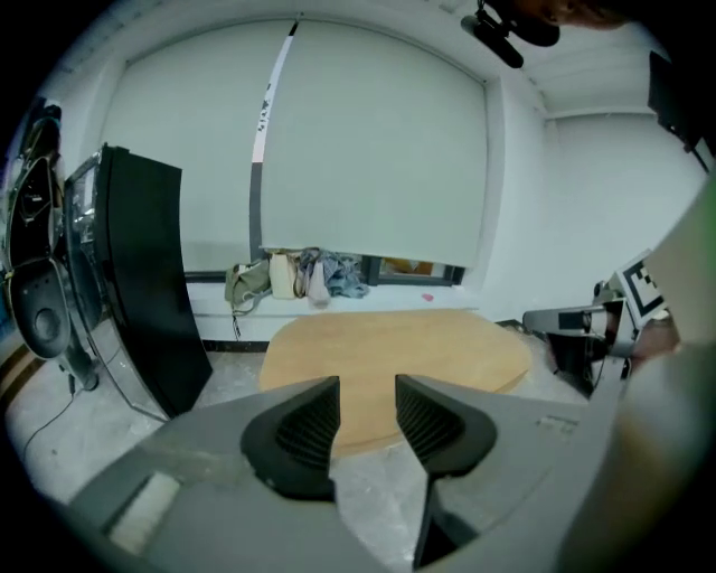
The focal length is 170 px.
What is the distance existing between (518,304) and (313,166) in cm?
240.0

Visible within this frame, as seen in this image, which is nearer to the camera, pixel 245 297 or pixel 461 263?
pixel 245 297

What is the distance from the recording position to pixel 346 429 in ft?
0.834

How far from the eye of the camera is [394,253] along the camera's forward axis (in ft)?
3.814

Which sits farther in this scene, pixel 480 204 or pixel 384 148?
pixel 480 204

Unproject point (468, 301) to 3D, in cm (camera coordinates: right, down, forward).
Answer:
(87.3, 9.4, 125.8)

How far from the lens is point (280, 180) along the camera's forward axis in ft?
2.829

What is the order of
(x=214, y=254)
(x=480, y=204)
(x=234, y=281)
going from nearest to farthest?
(x=234, y=281) → (x=214, y=254) → (x=480, y=204)

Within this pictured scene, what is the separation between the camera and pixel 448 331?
612 millimetres

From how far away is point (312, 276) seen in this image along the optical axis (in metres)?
0.833

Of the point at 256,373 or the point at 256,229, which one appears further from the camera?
the point at 256,229

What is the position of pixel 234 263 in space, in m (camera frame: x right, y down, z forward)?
(-0.811, -0.169, 0.909)

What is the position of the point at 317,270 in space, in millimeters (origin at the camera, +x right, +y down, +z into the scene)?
(-219, -96, 793)

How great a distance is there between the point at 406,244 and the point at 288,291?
0.839 m

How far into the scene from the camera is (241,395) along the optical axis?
653mm

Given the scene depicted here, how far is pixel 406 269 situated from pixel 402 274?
0.521 ft

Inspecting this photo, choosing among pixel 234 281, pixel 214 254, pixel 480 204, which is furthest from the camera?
pixel 480 204

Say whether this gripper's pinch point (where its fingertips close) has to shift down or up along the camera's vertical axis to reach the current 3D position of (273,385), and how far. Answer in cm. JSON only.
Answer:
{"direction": "down", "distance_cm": 15.7}

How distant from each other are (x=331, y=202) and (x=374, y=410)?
1062 millimetres

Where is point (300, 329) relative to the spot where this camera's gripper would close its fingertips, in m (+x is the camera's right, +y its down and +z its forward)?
(-0.218, 0.080, 0.433)

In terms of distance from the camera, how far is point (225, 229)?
0.823m

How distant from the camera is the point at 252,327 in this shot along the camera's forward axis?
0.868 m

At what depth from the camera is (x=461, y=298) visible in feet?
4.077

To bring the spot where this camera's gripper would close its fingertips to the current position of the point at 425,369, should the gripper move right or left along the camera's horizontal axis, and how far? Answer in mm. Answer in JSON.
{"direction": "right", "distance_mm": 163}

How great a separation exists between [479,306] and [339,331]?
135.2cm

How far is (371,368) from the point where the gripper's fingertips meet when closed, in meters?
0.334

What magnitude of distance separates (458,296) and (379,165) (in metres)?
1.148
